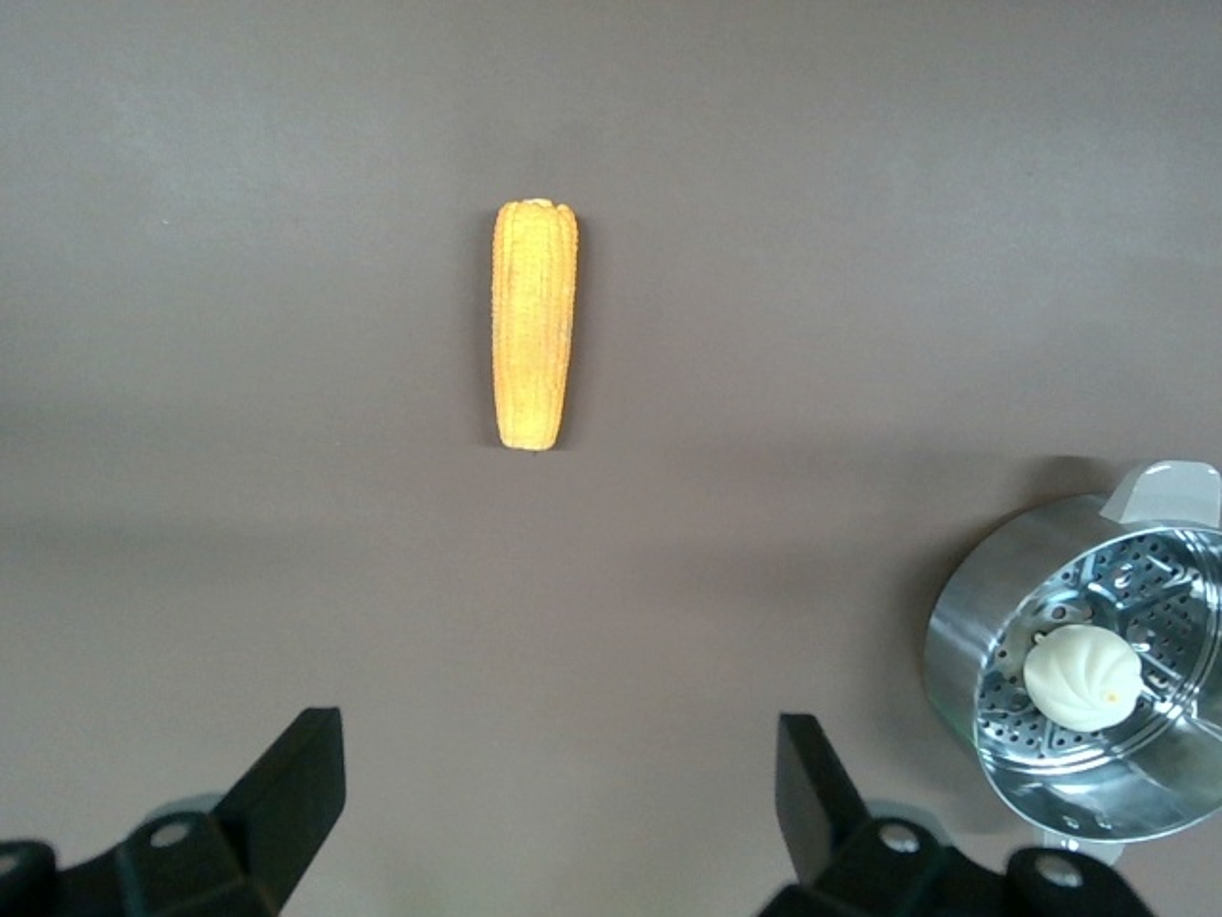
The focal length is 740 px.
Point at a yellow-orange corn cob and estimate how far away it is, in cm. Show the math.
Pixel: (537, 230)
Endpoints: (524, 447), (537, 199)
Apparent size = √((537 - 524)² + (447 - 199)²) = 248 px
Real size ≈ 15.2 cm
Distance = focal length × real size / apparent size = 740 × 15.2 / 248 = 45.4 cm
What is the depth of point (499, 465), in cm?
51.4
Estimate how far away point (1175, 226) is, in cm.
50.2
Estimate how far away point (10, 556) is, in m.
0.508
